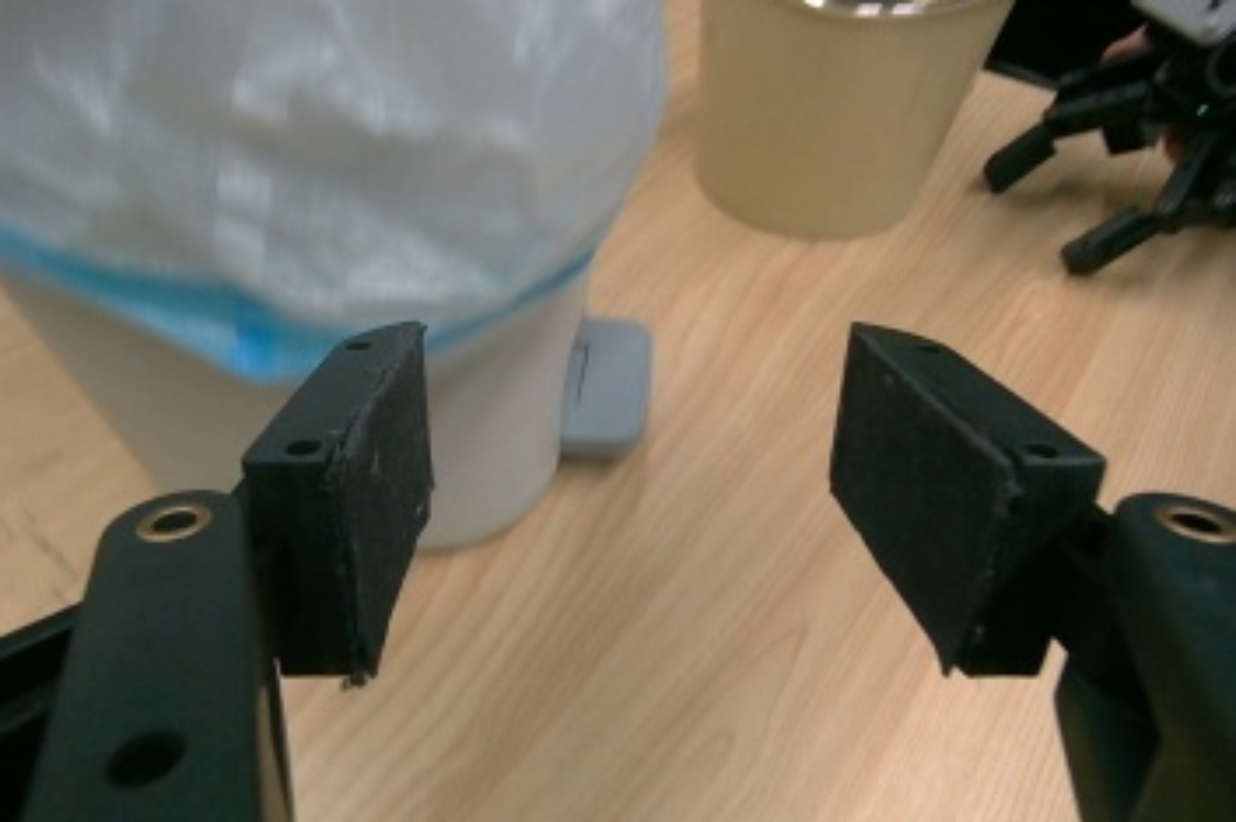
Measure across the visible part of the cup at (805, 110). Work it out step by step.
Physical size ≈ 13.1 cm
Edge pixels: (702, 110), (957, 110)
Size in pixels = 957 − 702 = 255 px
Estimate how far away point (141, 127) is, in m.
0.138
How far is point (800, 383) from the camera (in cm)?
35.4
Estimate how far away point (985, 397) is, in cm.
8.8
